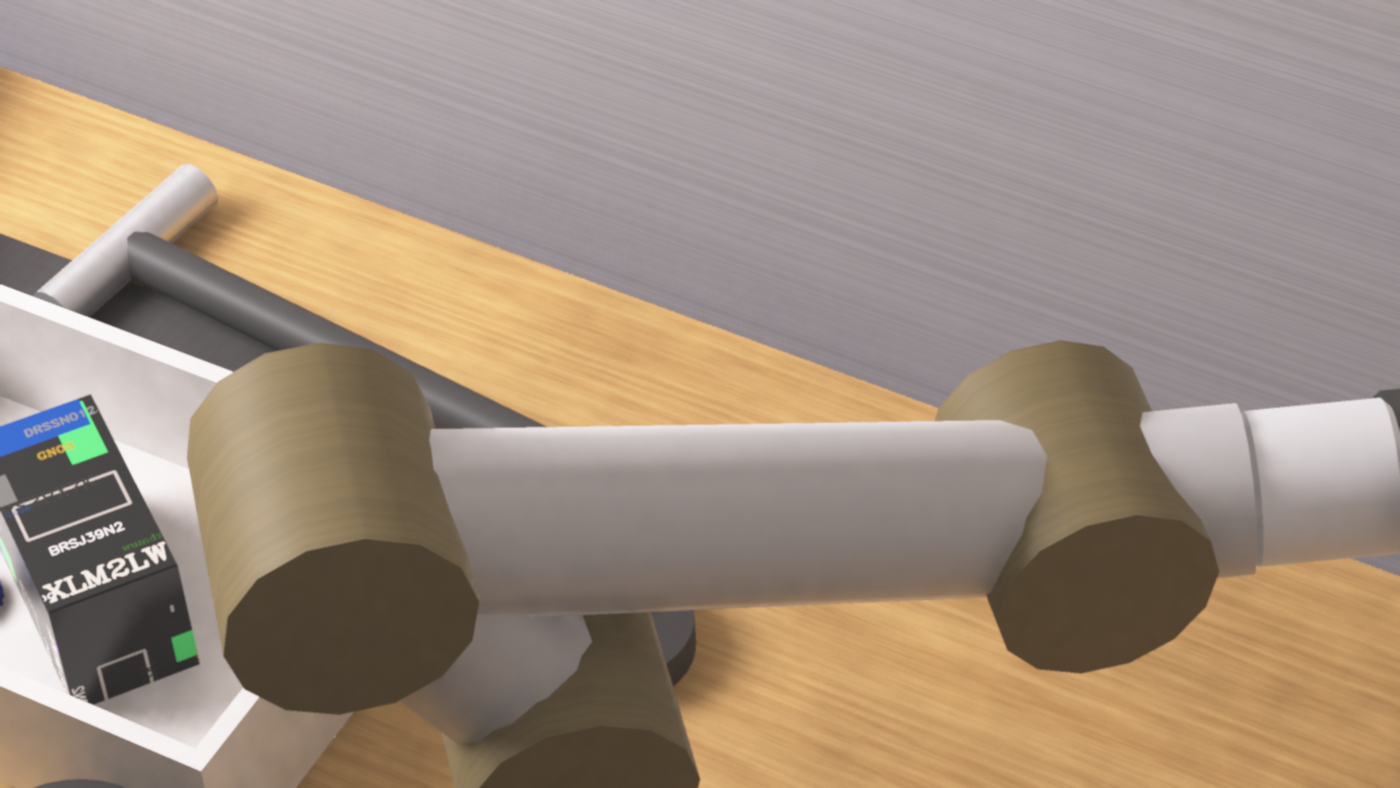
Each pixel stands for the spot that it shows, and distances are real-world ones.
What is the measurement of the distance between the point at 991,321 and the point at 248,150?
552mm

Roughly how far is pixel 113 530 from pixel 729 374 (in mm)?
321

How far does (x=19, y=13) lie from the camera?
2399 mm

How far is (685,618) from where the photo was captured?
1600 mm

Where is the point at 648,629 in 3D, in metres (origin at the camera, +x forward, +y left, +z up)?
(1.394, 0.020, -0.092)

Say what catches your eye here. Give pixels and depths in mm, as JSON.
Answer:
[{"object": "box", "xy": [89, 555], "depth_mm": 1570}]

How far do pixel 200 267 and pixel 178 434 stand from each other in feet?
0.375

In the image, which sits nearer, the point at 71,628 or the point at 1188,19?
the point at 71,628

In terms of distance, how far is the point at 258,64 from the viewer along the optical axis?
2.303 metres

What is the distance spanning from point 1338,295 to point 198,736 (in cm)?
70.9

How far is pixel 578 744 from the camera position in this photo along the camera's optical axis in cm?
133.6

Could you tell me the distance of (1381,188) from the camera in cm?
188.3

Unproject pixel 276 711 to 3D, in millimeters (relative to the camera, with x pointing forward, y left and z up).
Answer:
(1524, 181, -135)

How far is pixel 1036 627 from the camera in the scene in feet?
4.643

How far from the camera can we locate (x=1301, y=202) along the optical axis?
6.296 ft

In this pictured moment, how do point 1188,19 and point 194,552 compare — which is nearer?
point 194,552

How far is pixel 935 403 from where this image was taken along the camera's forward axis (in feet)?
7.169

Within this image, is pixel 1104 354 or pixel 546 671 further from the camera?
pixel 1104 354
